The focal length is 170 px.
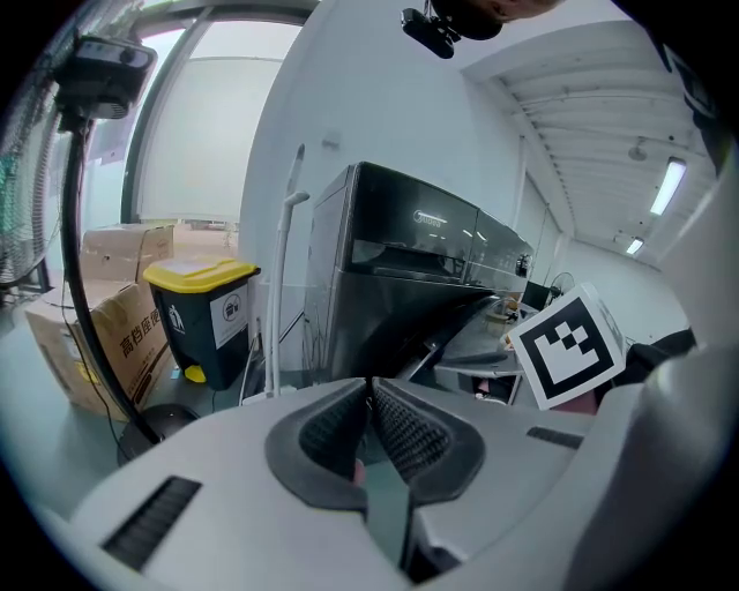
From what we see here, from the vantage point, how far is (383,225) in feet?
0.683

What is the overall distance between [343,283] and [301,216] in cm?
76.0

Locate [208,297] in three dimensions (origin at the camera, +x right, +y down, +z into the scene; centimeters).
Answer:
(-55.6, 2.7, 49.4)

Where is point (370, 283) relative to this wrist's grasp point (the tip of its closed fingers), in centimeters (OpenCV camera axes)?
(-0.3, -6.2, 11.7)

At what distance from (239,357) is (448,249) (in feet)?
3.274

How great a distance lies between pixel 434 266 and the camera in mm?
252

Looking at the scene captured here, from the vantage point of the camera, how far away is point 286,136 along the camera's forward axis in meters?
0.648

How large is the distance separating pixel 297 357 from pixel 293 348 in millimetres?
66

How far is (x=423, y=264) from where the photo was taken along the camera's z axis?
245 millimetres

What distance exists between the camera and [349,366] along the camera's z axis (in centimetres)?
26.8

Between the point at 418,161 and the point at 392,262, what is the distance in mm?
1104

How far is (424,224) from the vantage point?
0.736 ft

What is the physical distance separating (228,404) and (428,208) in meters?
1.019

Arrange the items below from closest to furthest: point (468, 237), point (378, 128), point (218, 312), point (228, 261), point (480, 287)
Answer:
1. point (468, 237)
2. point (480, 287)
3. point (218, 312)
4. point (228, 261)
5. point (378, 128)

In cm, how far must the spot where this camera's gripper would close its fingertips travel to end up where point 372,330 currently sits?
14.6

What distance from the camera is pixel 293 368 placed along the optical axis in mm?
888

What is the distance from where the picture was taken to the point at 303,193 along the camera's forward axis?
0.307 metres

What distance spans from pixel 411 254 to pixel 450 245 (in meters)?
0.073

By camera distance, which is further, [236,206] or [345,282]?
[236,206]

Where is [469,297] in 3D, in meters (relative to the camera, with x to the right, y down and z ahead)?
(0.195, 0.014, 0.305)

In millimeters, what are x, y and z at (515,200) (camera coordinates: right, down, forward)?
(1705, -1025, 1514)

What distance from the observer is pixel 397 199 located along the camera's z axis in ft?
0.666

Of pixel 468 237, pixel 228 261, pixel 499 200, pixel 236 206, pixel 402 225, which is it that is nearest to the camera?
pixel 402 225

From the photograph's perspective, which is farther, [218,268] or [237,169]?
[237,169]

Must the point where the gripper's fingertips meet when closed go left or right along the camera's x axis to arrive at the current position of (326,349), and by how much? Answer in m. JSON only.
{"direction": "left", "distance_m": 0.072}

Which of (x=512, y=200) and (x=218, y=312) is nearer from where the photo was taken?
(x=218, y=312)

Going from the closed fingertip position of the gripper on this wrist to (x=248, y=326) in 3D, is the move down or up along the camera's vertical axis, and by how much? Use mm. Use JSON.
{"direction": "down", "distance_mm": 139}
